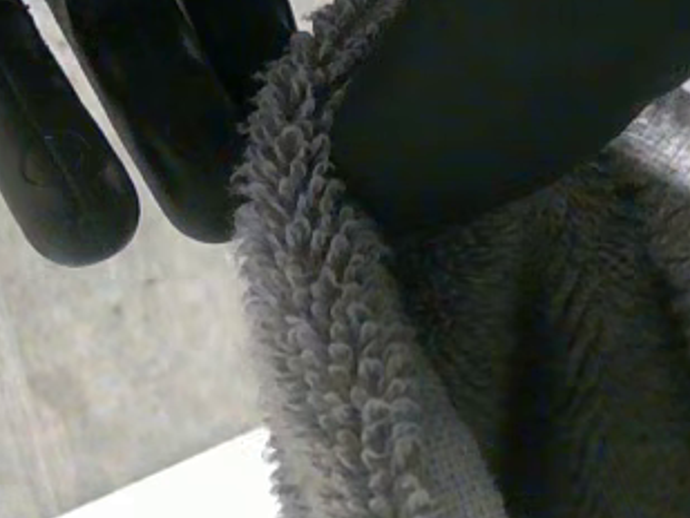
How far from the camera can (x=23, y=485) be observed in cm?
71.5

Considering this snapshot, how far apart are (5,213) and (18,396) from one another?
15.1 cm

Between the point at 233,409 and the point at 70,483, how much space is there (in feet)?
0.531

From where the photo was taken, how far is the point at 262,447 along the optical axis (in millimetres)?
783

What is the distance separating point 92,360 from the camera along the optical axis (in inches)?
29.30

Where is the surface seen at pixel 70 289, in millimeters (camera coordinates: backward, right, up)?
(-731, -232, -25)

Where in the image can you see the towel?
(671, 490)

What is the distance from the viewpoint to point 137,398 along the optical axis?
770 mm

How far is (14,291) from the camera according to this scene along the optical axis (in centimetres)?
70.5

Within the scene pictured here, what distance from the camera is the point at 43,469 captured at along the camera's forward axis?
72.4cm

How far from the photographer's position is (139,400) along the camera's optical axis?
30.35 inches

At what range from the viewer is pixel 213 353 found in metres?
0.809

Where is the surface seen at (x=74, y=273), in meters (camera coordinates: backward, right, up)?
(-0.731, -0.228, -0.012)
